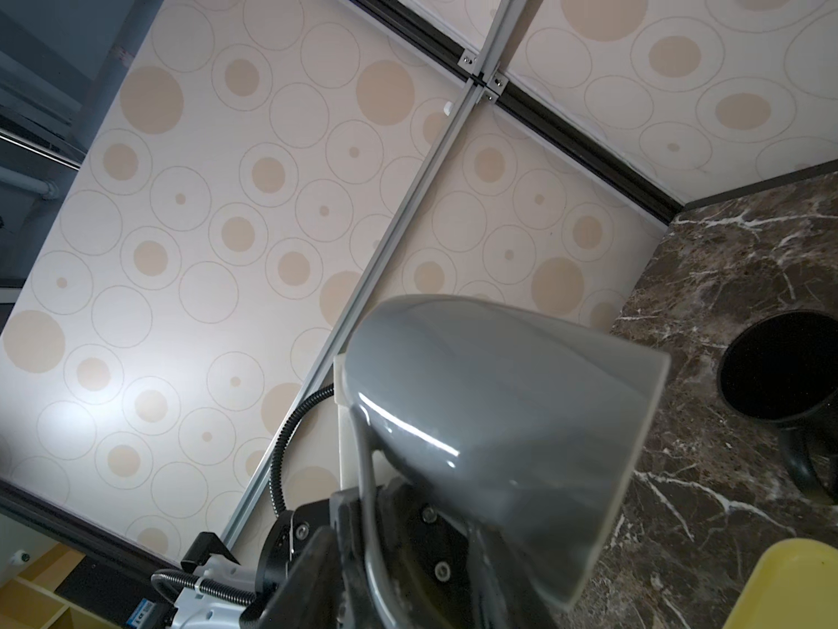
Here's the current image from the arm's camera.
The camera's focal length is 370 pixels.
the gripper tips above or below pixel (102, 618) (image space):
above
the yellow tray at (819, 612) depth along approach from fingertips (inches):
3.5
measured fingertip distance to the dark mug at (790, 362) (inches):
15.4
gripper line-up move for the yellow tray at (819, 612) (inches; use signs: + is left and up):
(-11.8, -8.0)
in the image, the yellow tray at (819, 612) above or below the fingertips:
below
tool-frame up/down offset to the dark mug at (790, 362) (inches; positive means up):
-3.0
